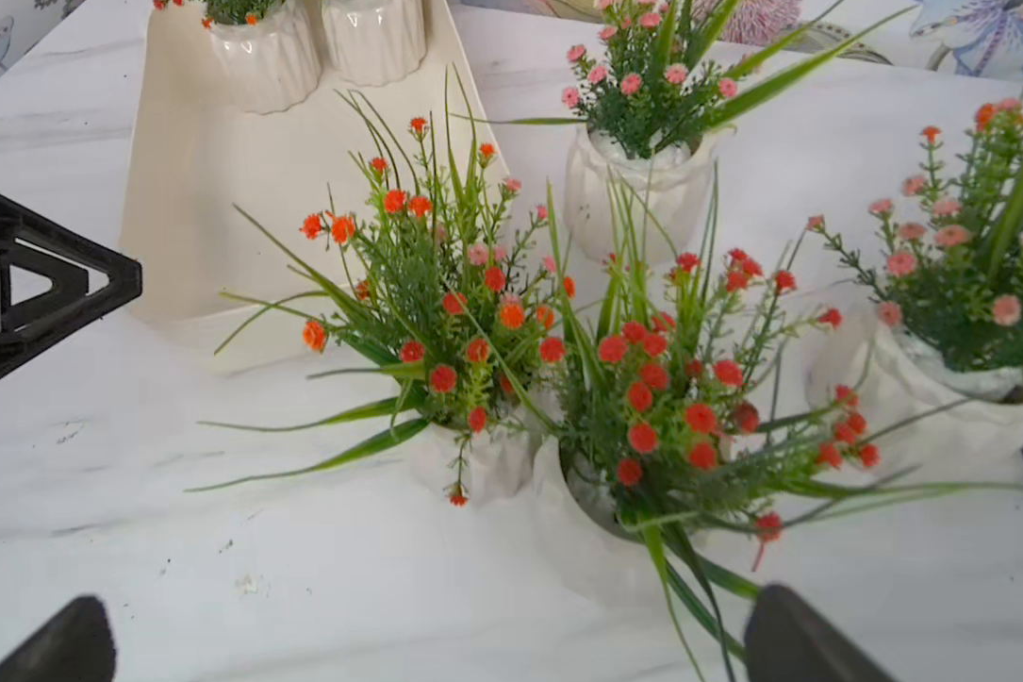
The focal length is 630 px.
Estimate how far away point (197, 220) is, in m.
0.519
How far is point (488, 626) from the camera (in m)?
0.330
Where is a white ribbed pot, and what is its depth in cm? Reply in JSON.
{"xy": [374, 22], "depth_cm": 52.1}
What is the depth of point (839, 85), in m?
0.505
